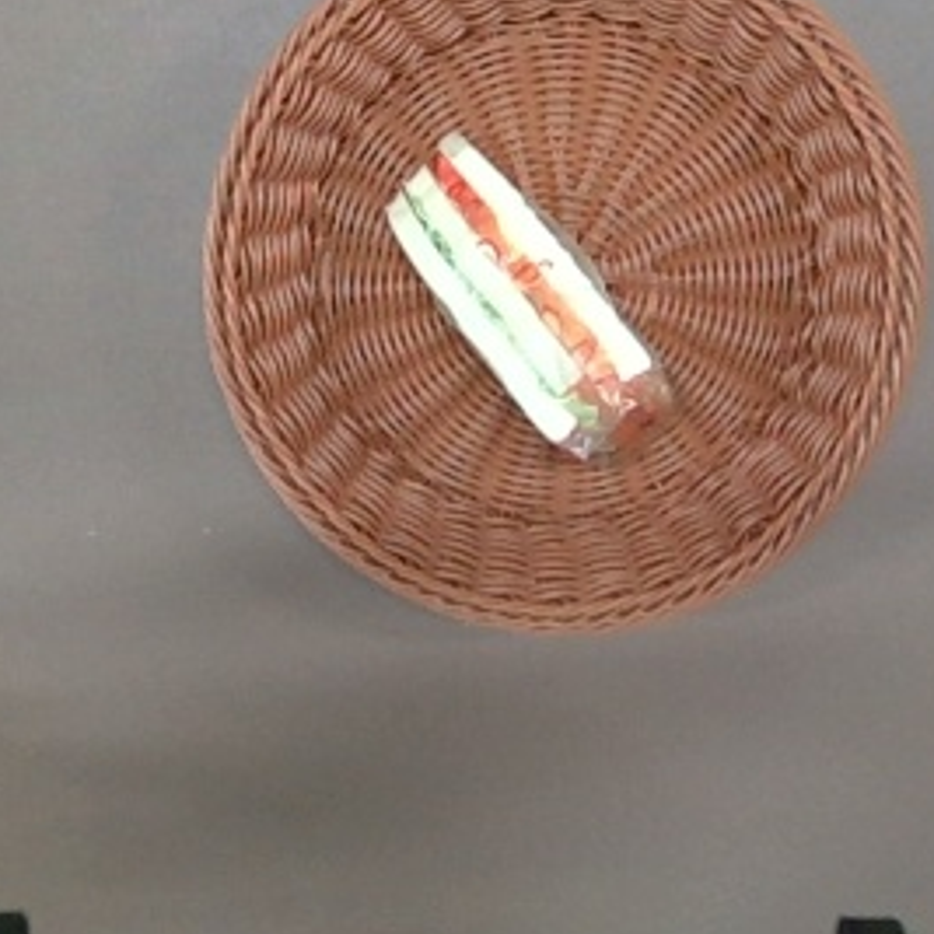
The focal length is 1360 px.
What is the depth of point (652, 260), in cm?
58.7
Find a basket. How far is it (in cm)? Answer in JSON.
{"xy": [631, 64], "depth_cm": 57.6}
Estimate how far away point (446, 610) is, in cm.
58.3
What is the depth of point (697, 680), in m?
0.65
